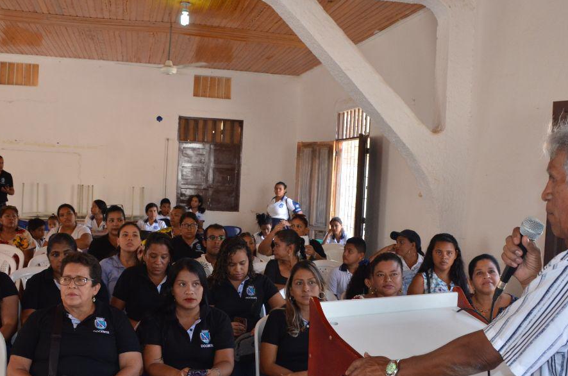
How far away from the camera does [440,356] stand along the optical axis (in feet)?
4.55

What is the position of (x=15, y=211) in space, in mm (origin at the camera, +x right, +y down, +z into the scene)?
(-2573, 226, 5469)

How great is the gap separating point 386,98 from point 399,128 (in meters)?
0.30

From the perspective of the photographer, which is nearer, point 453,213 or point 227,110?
point 453,213

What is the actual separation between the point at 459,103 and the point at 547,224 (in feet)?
5.01

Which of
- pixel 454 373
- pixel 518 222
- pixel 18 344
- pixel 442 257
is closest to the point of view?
pixel 454 373

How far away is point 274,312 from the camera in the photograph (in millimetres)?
2959

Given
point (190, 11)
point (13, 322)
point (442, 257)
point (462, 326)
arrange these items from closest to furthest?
point (462, 326)
point (13, 322)
point (442, 257)
point (190, 11)

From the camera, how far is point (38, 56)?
1052cm

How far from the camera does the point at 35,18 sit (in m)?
7.71

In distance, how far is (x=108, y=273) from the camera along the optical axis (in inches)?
158

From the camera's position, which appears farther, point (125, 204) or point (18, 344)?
point (125, 204)

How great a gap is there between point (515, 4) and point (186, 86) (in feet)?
24.2

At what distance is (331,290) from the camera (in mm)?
4394

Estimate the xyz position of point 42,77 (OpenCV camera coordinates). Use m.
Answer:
(-4.46, -2.03, 10.57)

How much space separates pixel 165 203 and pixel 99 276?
6.53 m

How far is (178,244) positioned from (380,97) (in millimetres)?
2243

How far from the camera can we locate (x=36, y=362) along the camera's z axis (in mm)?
2506

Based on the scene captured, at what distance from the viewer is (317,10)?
4970 mm

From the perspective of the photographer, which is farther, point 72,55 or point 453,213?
point 72,55

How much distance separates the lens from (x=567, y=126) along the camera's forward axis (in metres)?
1.36

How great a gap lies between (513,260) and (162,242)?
2.38m

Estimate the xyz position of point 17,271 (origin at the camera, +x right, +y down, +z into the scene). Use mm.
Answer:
(-1901, 598, 4061)
